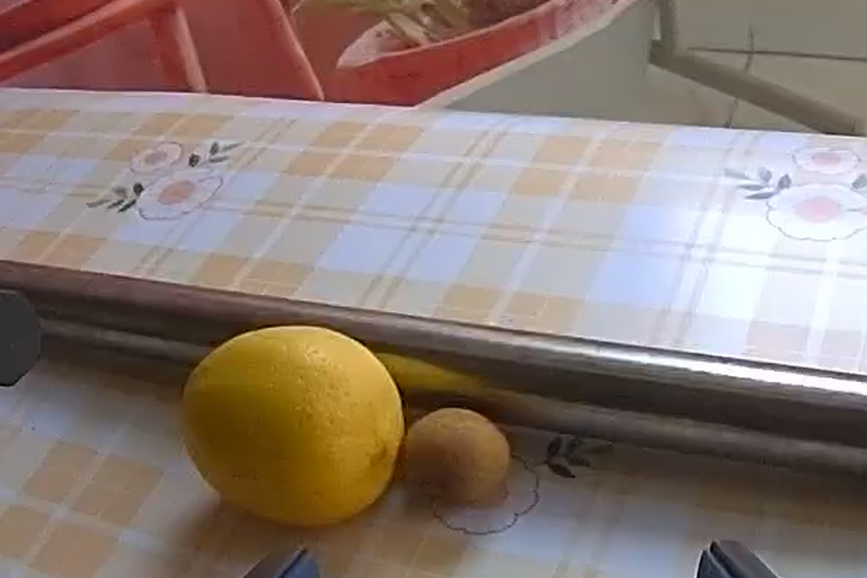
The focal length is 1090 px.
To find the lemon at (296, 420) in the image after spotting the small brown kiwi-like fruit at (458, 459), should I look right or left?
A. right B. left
B. left
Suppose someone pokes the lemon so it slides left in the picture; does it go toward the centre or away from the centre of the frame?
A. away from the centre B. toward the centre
A. away from the centre
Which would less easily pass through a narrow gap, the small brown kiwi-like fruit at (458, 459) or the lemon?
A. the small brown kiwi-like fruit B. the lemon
B. the lemon
